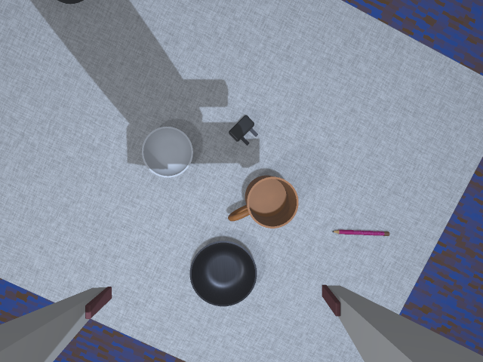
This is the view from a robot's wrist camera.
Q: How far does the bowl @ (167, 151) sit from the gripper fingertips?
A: About 38.0 cm.
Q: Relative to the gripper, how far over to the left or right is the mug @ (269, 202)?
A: 6.5 cm right.
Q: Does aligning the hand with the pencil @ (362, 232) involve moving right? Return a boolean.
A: True
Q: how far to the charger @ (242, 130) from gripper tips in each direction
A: 1.6 cm right, then 13.1 cm up, then 32.9 cm forward.
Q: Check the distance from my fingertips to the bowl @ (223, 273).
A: About 38.0 cm.
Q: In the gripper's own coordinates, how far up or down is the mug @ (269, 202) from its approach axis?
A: 0.3 cm up.
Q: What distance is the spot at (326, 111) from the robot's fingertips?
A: About 42.7 cm.
